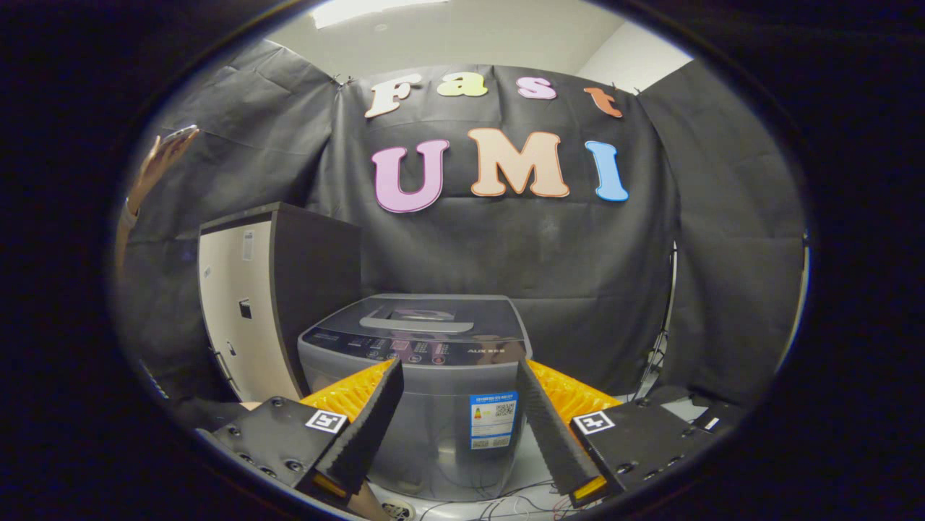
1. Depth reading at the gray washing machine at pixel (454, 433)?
28.0cm
